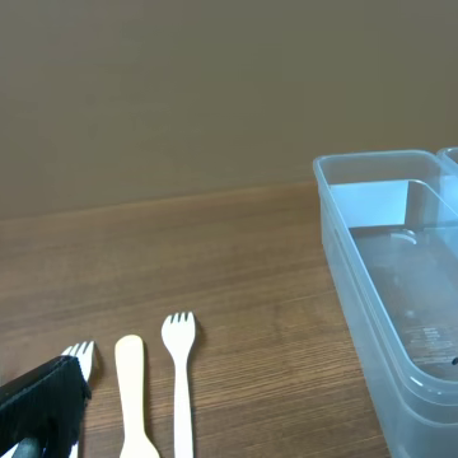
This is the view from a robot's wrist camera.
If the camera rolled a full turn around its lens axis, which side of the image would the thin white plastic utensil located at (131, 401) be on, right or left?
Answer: Left
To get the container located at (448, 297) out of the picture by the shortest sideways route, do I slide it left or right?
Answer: Right
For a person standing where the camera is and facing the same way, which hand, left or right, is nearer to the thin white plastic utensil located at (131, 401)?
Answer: Left
